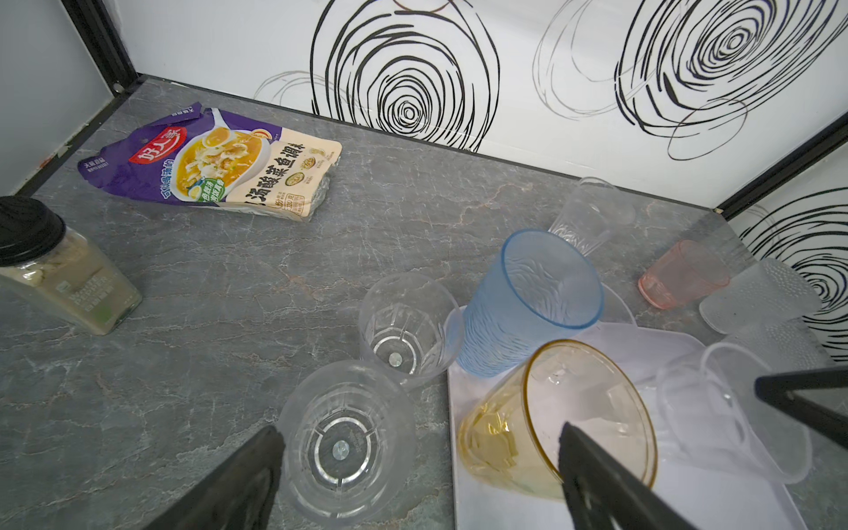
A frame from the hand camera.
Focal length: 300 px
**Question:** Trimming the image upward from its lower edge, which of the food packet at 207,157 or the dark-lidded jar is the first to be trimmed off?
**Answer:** The dark-lidded jar

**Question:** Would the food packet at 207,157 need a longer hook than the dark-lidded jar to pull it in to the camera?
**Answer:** Yes

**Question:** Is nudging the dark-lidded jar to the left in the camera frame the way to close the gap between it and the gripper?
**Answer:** No

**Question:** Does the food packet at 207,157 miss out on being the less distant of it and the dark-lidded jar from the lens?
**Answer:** Yes

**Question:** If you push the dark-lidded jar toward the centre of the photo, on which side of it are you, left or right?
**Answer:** Left

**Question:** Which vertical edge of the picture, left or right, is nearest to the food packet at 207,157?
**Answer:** Left

